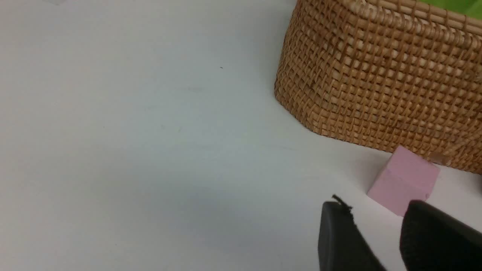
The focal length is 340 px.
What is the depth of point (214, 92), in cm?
33.0
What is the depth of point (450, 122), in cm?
28.2
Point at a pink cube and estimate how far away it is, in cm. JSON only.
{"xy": [404, 183], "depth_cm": 24.9}
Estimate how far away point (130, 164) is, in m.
0.250
